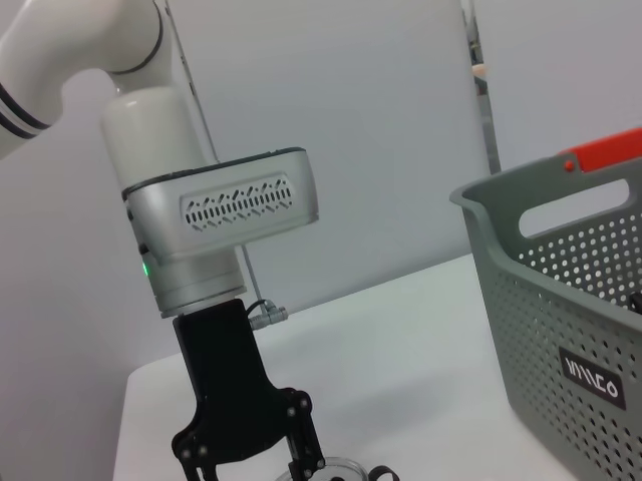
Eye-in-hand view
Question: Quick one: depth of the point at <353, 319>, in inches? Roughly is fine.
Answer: It's 31 inches away.

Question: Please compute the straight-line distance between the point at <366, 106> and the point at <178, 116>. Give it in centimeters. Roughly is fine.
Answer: My estimate is 48 centimeters.

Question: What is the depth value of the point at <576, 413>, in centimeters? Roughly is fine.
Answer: The point at <576, 413> sits about 39 centimeters away.

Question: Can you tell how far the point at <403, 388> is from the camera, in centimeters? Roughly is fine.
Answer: About 60 centimeters from the camera.

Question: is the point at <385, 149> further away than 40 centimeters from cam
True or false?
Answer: true

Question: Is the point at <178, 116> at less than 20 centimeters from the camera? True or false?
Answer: false

